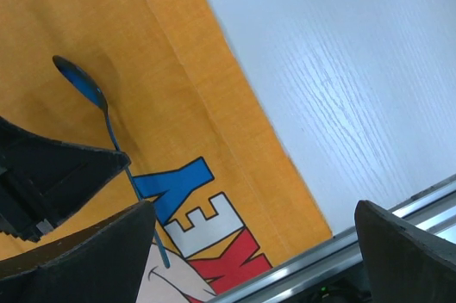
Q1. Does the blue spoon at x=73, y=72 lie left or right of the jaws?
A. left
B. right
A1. A

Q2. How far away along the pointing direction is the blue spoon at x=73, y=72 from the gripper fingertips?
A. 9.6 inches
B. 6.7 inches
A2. B

